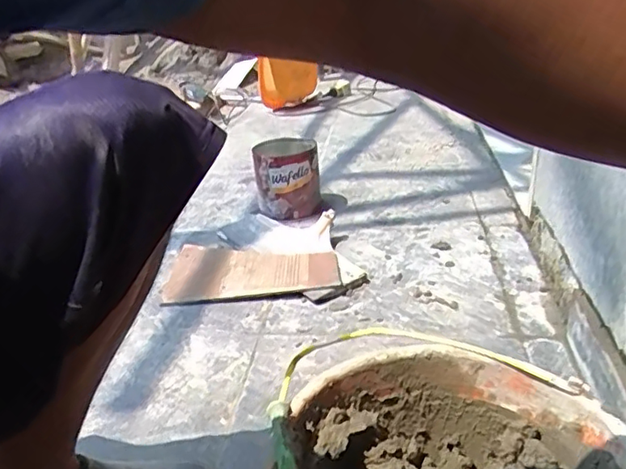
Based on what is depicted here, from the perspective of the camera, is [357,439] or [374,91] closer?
[357,439]

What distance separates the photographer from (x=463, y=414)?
0.55 meters

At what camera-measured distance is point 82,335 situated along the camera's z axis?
41.9 centimetres

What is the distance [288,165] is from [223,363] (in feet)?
1.88

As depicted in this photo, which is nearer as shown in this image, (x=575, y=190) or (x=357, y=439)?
(x=357, y=439)

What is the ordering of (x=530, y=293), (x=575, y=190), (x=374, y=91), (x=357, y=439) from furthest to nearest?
(x=374, y=91) > (x=530, y=293) > (x=575, y=190) > (x=357, y=439)

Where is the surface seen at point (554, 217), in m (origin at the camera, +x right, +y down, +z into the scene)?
(0.411, -0.030, 0.978)

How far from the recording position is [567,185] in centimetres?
89.4

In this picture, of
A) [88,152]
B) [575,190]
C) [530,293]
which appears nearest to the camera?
[88,152]

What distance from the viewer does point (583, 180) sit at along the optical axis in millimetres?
813

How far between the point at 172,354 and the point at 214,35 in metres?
0.75

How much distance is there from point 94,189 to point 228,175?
127.9 cm

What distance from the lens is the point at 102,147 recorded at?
38.8cm

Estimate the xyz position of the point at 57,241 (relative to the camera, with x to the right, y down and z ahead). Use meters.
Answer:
(-0.176, 0.005, 0.395)

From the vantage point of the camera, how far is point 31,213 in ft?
1.27

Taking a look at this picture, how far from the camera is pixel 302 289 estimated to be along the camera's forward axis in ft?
3.36

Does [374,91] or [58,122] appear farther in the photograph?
[374,91]

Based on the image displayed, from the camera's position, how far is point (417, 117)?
2282mm

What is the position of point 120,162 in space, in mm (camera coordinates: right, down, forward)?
(-133, -49, 397)

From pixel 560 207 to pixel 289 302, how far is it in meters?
0.48

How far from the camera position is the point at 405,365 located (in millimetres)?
547

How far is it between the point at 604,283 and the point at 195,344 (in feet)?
1.97

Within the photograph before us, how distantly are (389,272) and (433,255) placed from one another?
10.9 cm
